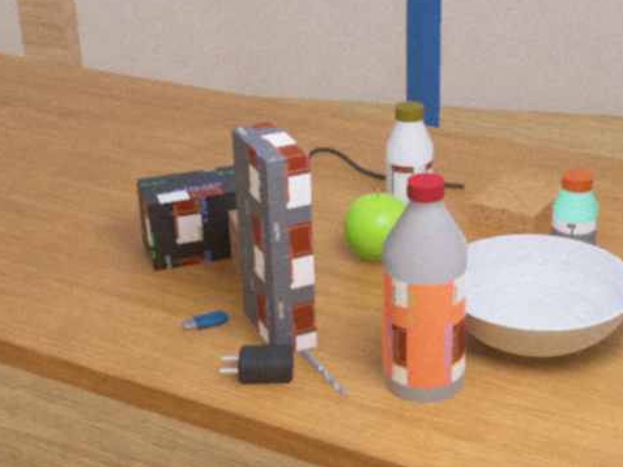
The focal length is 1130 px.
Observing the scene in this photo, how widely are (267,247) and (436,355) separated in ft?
0.567

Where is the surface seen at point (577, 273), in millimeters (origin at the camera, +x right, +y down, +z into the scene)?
(253, 38, 1058)

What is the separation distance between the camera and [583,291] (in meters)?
1.048

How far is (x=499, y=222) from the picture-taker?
1209mm

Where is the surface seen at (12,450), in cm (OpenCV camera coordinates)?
(-63.2, 46.0, 244.2)

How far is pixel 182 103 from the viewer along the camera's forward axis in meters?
1.614

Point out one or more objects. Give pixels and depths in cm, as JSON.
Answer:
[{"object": "bowl", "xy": [545, 294], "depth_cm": 106.3}, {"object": "box", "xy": [274, 234], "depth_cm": 95.0}, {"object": "USB stick", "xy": [205, 321], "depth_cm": 104.6}, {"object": "bottle", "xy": [425, 298], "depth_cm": 88.5}]

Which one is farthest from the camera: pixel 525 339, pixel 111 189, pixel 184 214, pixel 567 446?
pixel 111 189

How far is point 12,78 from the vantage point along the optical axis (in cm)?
173.9

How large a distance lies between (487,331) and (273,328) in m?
0.188

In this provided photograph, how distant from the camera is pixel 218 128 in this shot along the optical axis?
4.987 feet

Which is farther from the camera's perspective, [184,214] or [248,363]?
[184,214]

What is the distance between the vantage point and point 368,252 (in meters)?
1.132

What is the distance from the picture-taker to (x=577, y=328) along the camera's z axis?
0.919 metres

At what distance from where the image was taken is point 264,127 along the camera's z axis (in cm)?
99.0

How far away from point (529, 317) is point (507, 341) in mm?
104

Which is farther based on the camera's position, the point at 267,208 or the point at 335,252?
the point at 335,252

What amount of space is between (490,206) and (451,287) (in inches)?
13.36
